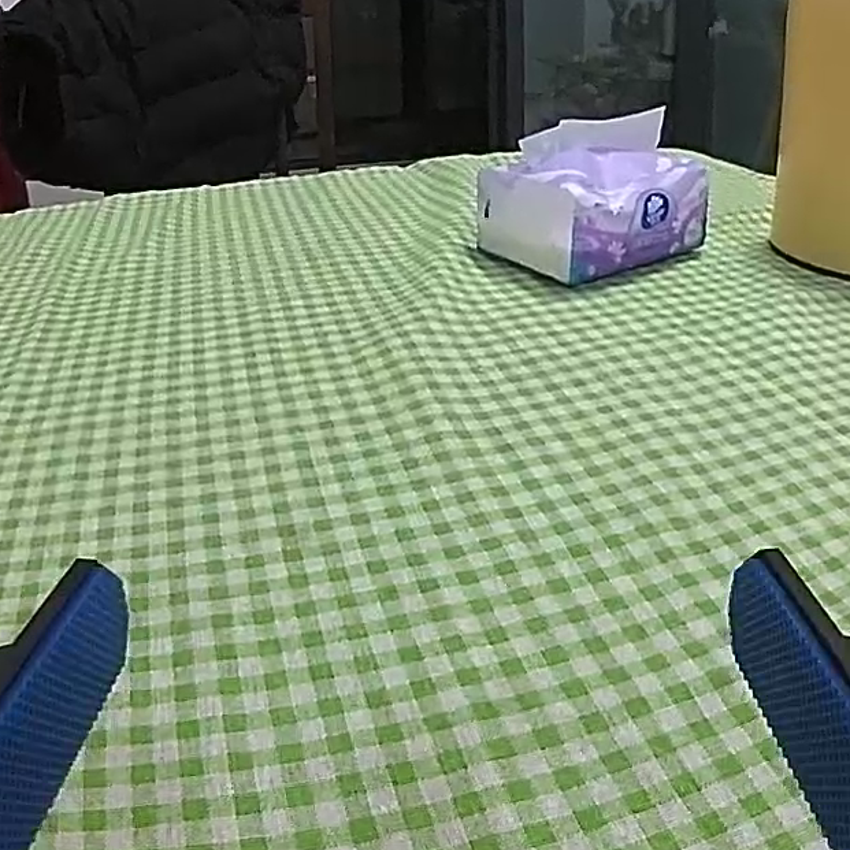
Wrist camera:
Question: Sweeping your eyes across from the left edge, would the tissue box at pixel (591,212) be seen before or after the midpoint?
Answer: after

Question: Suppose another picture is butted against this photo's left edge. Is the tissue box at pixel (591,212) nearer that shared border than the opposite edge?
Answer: no

